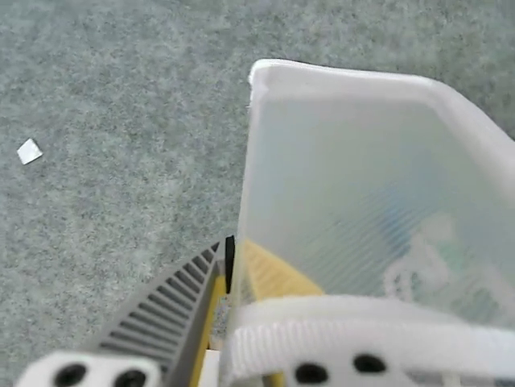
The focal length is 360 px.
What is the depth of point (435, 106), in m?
0.181
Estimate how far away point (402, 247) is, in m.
0.195
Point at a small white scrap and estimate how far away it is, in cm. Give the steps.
Location: (29, 152)
Edge pixels: (19, 156), (37, 146)
Apparent span = √((37 - 19)² + (156 - 146)²) = 21 px
Physical span ≈ 1.4 cm
Depth = focal length × physical span / apparent span = 360 × 1.4 / 21 = 24.0 cm
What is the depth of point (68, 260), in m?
0.248
